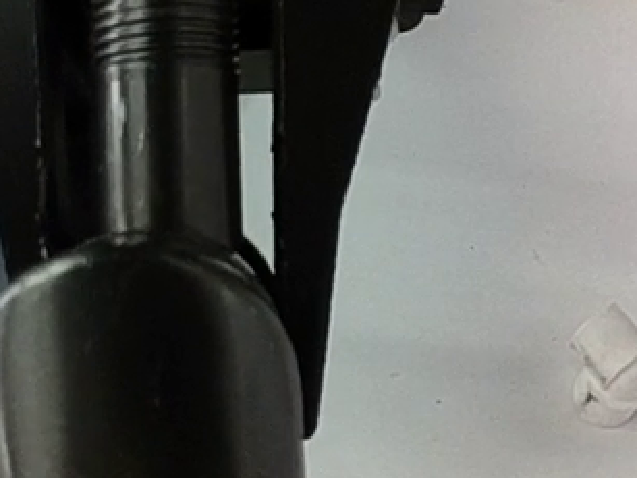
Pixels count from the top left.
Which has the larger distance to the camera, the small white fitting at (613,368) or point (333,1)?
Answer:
small white fitting at (613,368)
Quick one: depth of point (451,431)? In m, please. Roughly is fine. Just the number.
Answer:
0.36
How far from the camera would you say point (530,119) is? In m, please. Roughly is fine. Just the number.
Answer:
0.47
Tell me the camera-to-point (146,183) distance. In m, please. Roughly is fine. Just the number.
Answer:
0.08
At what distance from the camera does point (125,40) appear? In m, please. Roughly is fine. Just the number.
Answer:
0.08
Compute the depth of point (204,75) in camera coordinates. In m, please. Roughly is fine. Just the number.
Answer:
0.09
